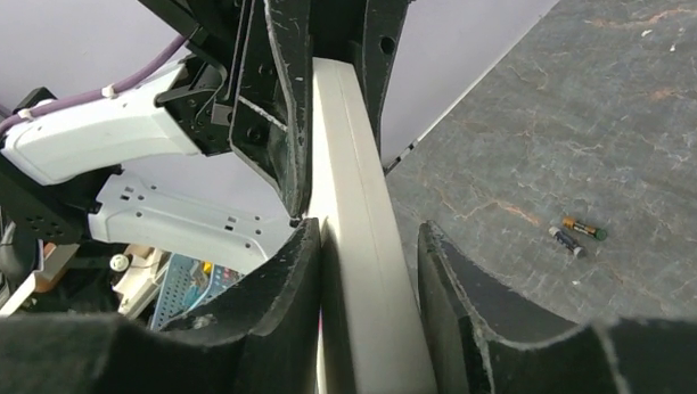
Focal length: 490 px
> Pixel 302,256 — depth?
11.1 cm
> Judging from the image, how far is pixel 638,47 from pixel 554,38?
13.7 cm
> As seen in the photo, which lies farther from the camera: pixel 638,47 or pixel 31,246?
pixel 31,246
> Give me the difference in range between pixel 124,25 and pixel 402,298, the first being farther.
56.1 cm
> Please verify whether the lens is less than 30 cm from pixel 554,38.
no
